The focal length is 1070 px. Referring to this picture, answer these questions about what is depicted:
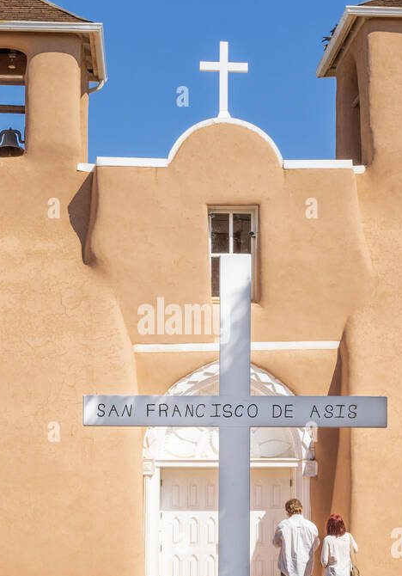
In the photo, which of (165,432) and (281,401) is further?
(165,432)

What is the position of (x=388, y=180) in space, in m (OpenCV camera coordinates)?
(2.99, -1.71, 17.33)

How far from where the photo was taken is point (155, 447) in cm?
1717

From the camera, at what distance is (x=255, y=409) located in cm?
888

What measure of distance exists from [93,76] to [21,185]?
4.02m

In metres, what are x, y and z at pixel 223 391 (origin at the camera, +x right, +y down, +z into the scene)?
(0.19, 0.87, 9.03)

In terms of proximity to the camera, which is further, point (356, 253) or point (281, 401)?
point (356, 253)

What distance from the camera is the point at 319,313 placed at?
1694 cm

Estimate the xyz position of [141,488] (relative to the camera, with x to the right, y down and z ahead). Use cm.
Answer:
(-92, 308, 1636)

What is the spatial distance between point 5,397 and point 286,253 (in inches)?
193

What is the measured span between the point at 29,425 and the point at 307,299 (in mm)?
4726

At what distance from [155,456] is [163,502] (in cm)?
77

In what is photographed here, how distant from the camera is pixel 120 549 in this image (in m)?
15.7

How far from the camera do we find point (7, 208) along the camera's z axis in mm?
16810

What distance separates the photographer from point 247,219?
57.7 ft

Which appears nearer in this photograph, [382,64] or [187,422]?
[187,422]

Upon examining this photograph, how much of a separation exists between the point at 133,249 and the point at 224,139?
2305 millimetres

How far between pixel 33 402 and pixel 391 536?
568 cm

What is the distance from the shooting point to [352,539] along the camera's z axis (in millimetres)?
13983

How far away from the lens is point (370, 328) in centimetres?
1663

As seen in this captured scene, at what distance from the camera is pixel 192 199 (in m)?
17.0
